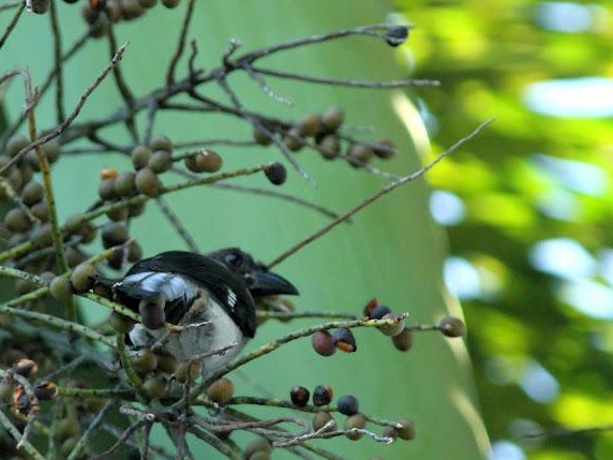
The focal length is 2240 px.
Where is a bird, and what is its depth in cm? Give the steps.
Pixel: (196, 301)
Edges: (117, 301), (297, 293)
Size in pixels = sqrt((297 - 117)^2 + (301 - 293)^2) = 180 px
True size ≈ 10.5 cm
Depth = focal length * true size / size in pixels = 2240 * 10.5 / 180 = 130.7 cm
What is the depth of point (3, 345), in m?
1.28
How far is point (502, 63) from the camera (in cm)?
178.4
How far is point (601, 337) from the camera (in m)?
1.79
